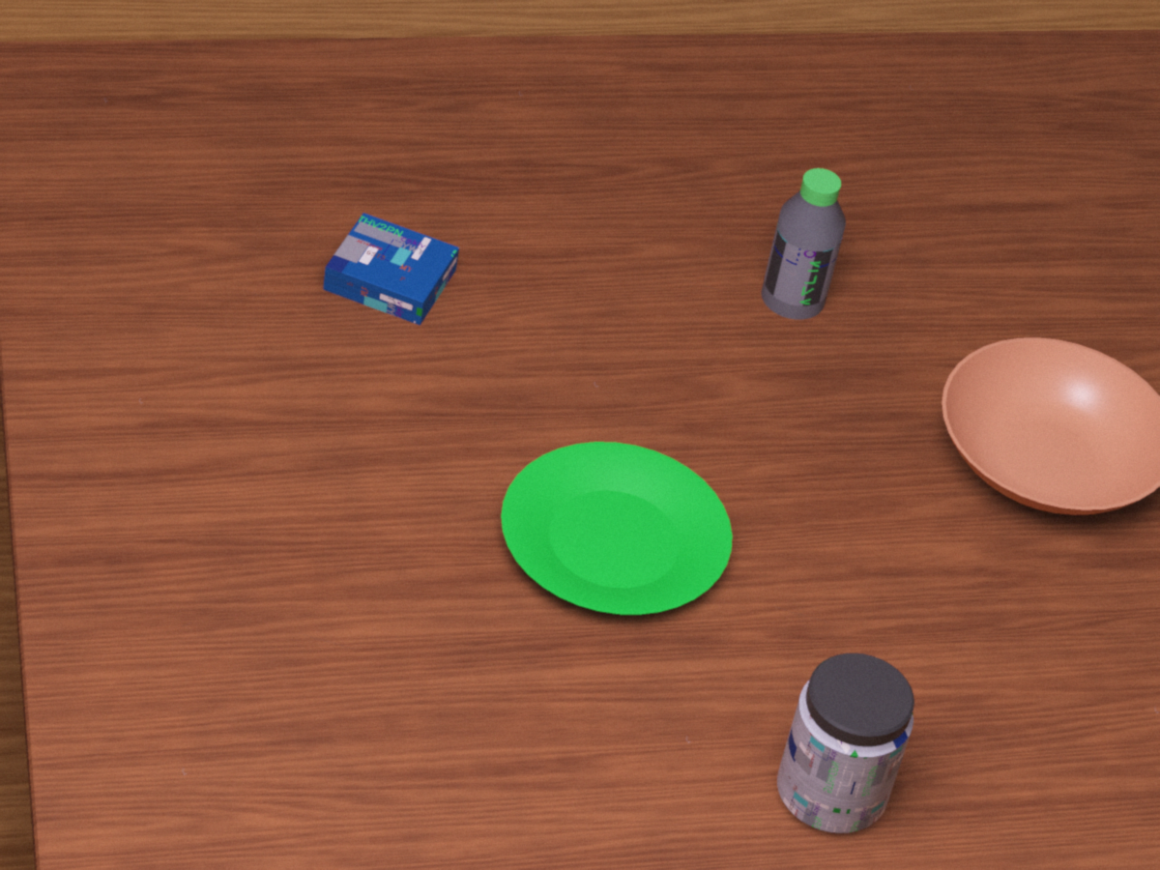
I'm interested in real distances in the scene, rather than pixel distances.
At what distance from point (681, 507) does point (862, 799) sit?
309 millimetres

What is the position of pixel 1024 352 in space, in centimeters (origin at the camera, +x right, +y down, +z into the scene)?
(35.0, -6.5, 239.2)

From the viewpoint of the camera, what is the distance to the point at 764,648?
218.7cm

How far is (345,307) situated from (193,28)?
4.183 feet

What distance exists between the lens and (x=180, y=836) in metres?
2.004

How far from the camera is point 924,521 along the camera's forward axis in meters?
2.298

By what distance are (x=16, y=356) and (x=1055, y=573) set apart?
2.622 ft

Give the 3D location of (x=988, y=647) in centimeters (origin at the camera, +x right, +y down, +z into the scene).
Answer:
(29.8, 15.5, 221.7)

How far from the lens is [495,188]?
2500 mm

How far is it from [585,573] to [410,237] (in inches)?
13.86

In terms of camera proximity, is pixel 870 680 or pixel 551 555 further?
pixel 551 555

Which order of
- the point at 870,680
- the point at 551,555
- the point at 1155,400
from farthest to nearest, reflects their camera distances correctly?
1. the point at 1155,400
2. the point at 551,555
3. the point at 870,680

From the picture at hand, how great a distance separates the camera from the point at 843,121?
8.600 ft

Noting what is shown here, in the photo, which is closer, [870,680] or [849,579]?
[870,680]

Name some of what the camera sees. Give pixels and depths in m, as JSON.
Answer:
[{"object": "box", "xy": [391, 269], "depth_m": 2.376}, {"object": "bowl", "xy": [1055, 425], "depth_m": 2.384}]

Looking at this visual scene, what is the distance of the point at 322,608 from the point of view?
2158 millimetres

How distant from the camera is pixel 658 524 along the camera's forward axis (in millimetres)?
2253

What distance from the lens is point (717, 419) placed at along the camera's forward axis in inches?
92.33
